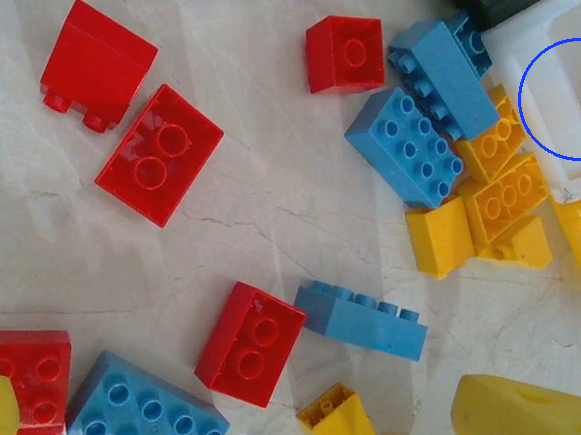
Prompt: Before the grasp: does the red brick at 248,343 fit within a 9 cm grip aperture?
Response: Yes.

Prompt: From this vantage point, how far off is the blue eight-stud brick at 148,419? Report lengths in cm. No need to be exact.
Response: Around 18 cm.

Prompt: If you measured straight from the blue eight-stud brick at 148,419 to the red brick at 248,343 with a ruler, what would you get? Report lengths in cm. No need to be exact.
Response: Around 5 cm.

